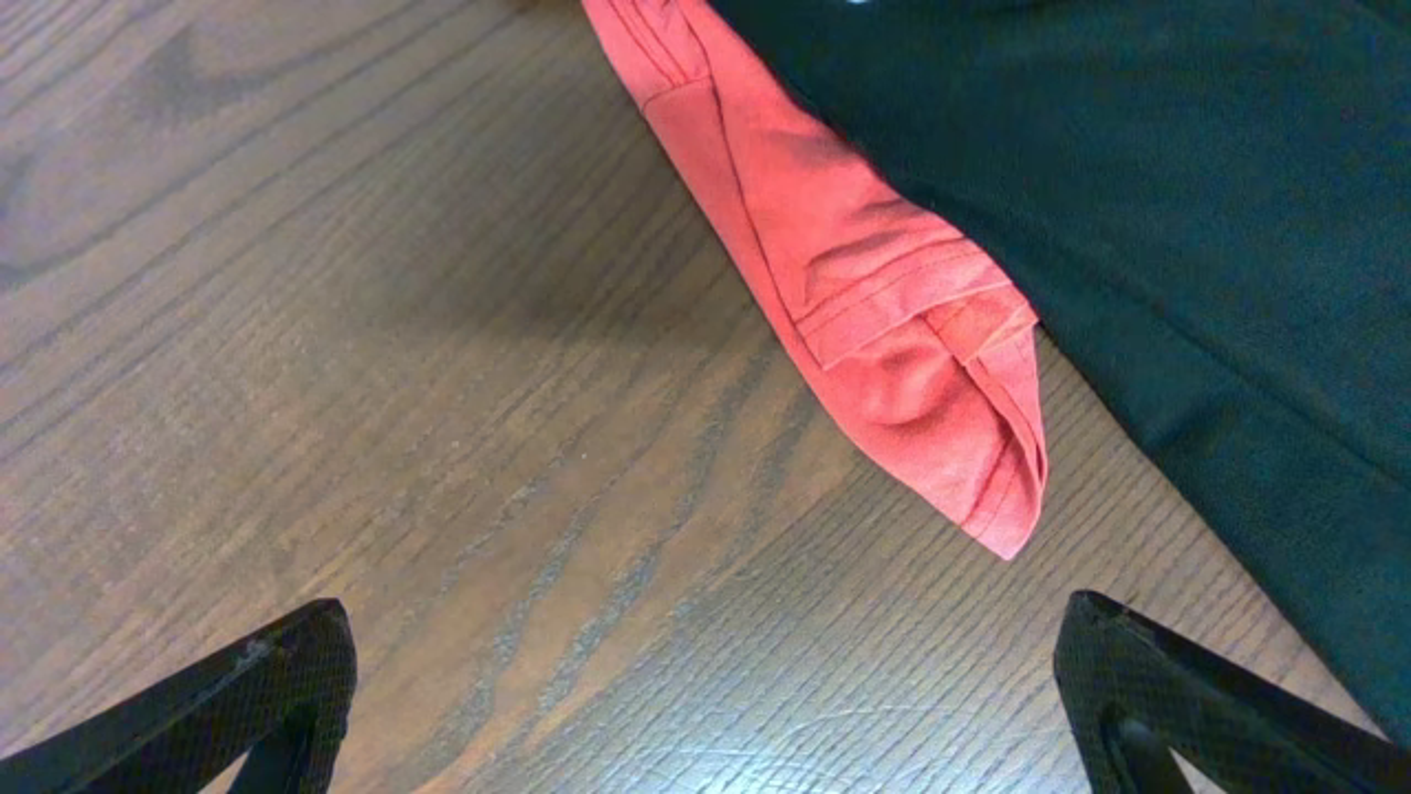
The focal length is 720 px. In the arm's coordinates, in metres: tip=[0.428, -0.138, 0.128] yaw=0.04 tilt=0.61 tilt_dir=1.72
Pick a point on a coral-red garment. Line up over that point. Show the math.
Coral-red garment: at (898, 316)
Going straight down, the gripper lands at: (731, 577)
Error right in the picture: about 0.050 m
Error up in the picture: about 0.078 m
Picture right, in the arm's axes = (cos(yaw), sin(yaw)) = (cos(0.04), sin(0.04)) = (0.999, 0.040)
Picture up, in the arm's axes = (-sin(yaw), cos(yaw)) = (-0.040, 0.999)
Move = error right * picture right + error up * picture up = 0.050 * (0.999, 0.040) + 0.078 * (-0.040, 0.999) = (0.047, 0.080) m
New position = tip + move = (0.428, -0.138) + (0.047, 0.080) = (0.475, -0.058) m
Distance to move = sqrt(0.047^2 + 0.080^2) = 0.093 m
Lined up before moving (within 0.02 m)? 0.093 >= 0.02, so no
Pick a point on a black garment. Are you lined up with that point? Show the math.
Black garment: at (1158, 144)
Going straight down, the gripper lands at: (731, 577)
Error right in the picture: about 0.137 m
Error up in the picture: about 0.138 m
Picture right, in the arm's axes = (cos(yaw), sin(yaw)) = (cos(0.04), sin(0.04)) = (0.999, 0.040)
Picture up, in the arm's axes = (-sin(yaw), cos(yaw)) = (-0.040, 0.999)
Move = error right * picture right + error up * picture up = 0.137 * (0.999, 0.040) + 0.138 * (-0.040, 0.999) = (0.131, 0.143) m
New position = tip + move = (0.428, -0.138) + (0.131, 0.143) = (0.559, 0.005) m
Distance to move = sqrt(0.131^2 + 0.143^2) = 0.194 m
Lined up (within 0.02 m)? 0.194 >= 0.02, so no
